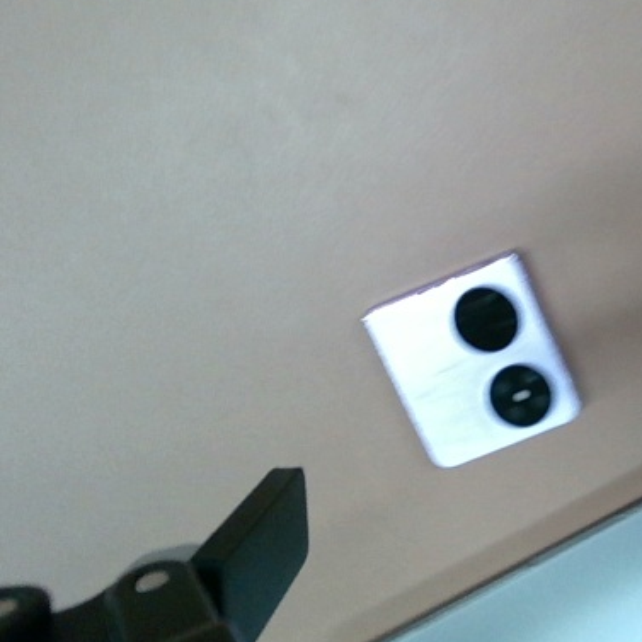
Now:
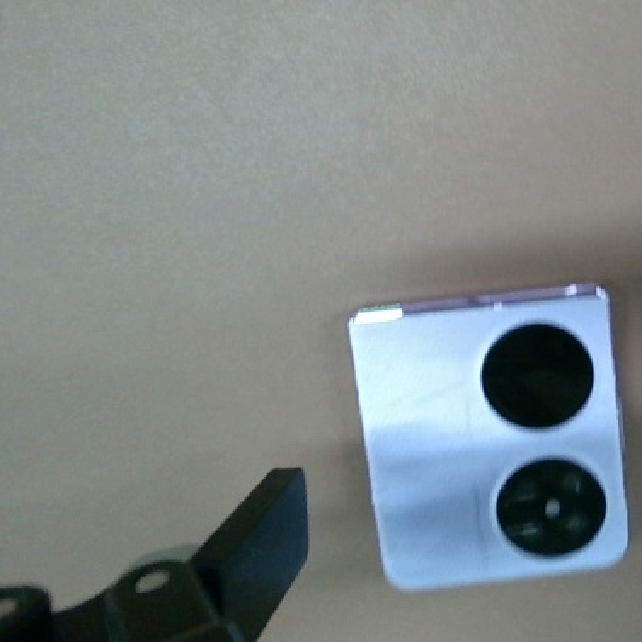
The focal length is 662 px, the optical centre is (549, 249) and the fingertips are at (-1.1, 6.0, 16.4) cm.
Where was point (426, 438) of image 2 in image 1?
[432, 375]
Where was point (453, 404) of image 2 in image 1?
[441, 350]
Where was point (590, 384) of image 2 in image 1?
[519, 315]
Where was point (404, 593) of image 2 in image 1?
[450, 471]
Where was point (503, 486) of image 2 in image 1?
[487, 390]
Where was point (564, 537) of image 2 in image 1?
[532, 408]
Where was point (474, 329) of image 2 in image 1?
[439, 302]
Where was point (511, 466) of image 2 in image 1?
[487, 377]
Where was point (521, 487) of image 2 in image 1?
[499, 387]
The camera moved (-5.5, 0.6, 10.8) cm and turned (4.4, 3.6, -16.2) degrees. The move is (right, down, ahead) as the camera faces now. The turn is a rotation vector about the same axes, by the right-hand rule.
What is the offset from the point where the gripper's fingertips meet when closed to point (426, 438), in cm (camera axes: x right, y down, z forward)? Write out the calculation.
In image 1: (432, 375)
Lens distortion: small
Without the rotation = (432, 375) rotated by (-4.4, -3.6, 16.2) degrees = (348, 385)
Shift in x = 348 - 426 = -78 px
Pixels from centre = 348 - 549 = -201 px
Depth = (focal length × move right - pixels from centre × move ahead) / shift = (662 × (-5.5) - (-201) × 10.8) / (-78) = (-3641 - (-2170.8)) / (-78) = -1470.2 / (-78) = 18.8 cm
Right of the camera = (x - centre x) × depth / focal length = (426 - 549) × 18.8 / 662 = -3.5 cm
Down from the camera = (y - centre y) × depth / focal length = (438 - 249) × 18.8 / 662 = 5.4 cm
Offset = (right, down, depth) - fingertips = (-3.5, 5.4, 18.8) - (-1.1, 6.0, 16.4) = (-2.4, -0.6, 2.4) cm
Would the fingertips close on that exact spot? no
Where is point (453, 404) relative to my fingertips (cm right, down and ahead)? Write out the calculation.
In image 1: (441, 350)
Lens distortion: small
Without the rotation = (441, 350) rotated by (-4.4, -3.6, 16.2) degrees = (365, 363)
Shift in x = 365 - 453 = -88 px
Pixels from centre = 365 - 549 = -184 px
Depth = (focal length × move right - pixels from centre × move ahead) / shift = (662 × (-5.5) - (-184) × 10.8) / (-88) = (-3641 - (-1987.2)) / (-88) = -1653.8 / (-88) = 18.8 cm
Right of the camera = (x - centre x) × depth / focal length = (453 - 549) × 18.8 / 662 = -2.7 cm
Down from the camera = (y - centre y) × depth / focal length = (404 - 249) × 18.8 / 662 = 4.4 cm
Offset = (right, down, depth) - fingertips = (-2.7, 4.4, 18.8) - (-1.1, 6.0, 16.4) = (-1.6, -1.6, 2.4) cm
Would the fingertips close on that exact spot? no
